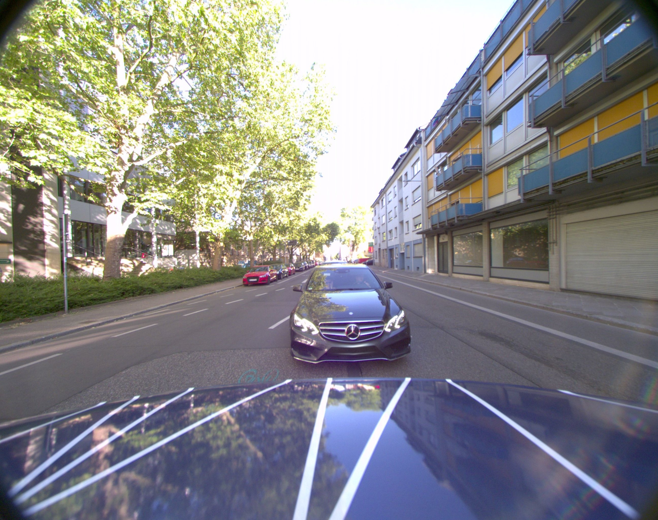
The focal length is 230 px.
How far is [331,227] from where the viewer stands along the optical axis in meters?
54.6

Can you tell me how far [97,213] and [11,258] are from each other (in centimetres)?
1126

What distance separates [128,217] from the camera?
10815mm

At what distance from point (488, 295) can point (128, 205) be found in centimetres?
1666

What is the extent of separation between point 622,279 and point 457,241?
10003mm

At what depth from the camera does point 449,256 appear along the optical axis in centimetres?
1705

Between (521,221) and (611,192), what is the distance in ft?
11.5

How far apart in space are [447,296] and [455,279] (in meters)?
6.47

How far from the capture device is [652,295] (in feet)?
20.9

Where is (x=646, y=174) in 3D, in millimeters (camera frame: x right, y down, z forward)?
(7914, -2198, 5780)

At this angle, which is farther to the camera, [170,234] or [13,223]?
[170,234]

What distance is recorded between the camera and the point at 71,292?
27.1ft

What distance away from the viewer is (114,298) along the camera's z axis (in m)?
9.22

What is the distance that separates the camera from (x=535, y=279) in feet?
32.9

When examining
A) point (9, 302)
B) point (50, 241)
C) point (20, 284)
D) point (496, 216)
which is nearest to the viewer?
point (9, 302)

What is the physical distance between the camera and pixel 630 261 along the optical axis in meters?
6.81

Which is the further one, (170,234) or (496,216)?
(170,234)

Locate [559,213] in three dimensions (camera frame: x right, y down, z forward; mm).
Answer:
(8614, -1861, 8695)

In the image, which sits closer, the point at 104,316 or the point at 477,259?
the point at 104,316

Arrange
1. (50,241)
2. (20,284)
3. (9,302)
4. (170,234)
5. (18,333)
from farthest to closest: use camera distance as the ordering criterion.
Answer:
1. (170,234)
2. (50,241)
3. (20,284)
4. (9,302)
5. (18,333)

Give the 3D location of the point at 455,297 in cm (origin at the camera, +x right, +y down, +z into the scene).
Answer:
(540, 150, 1001)

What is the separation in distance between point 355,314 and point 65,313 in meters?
9.80

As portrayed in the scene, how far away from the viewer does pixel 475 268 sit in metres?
14.2
